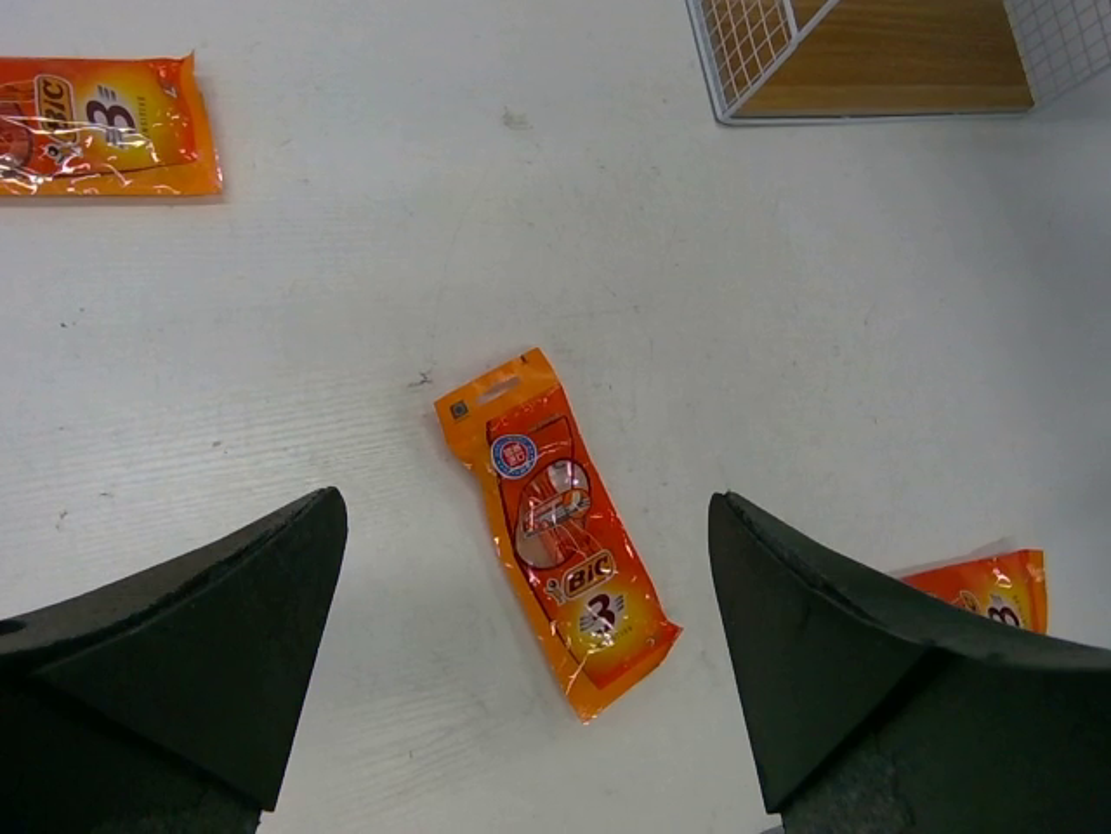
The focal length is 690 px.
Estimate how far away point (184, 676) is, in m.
0.09
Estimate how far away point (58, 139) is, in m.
0.31
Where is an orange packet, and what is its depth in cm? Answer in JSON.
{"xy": [573, 565], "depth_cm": 36.1}
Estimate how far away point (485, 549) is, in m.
0.36
